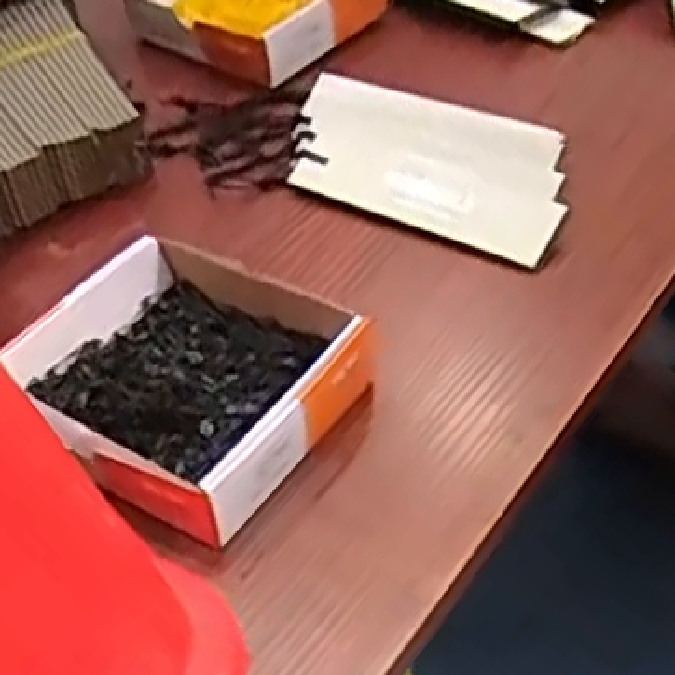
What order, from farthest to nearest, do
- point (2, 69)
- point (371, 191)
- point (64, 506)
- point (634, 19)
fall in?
point (634, 19)
point (2, 69)
point (371, 191)
point (64, 506)

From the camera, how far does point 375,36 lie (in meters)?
0.653

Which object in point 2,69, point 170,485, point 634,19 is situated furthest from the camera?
point 634,19

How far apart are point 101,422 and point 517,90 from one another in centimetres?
34.7

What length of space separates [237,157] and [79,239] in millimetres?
88

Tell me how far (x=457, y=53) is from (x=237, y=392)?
316 millimetres

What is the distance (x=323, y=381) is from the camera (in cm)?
39.3

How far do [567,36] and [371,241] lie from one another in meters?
0.209

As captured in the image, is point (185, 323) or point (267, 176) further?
point (267, 176)

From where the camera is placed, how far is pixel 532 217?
19.07 inches

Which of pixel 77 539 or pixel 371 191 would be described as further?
pixel 371 191

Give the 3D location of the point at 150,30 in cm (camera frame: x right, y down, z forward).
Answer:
(-10.8, -17.6, 66.8)

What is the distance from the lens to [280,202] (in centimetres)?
52.9

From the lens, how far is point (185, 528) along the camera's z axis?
0.368 meters

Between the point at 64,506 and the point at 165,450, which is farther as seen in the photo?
the point at 165,450

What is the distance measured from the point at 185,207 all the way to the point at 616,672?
0.752 metres

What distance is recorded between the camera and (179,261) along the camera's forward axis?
46.2 cm

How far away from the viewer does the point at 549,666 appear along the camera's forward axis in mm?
1083

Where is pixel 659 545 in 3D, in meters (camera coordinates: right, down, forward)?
(0.343, 0.221, 1.159)

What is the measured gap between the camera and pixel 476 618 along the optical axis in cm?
111.7

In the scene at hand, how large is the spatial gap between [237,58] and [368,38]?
8.7 cm

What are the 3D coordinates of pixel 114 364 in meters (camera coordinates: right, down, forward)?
(-0.085, 0.011, 0.427)

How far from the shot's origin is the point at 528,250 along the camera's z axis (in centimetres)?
47.4
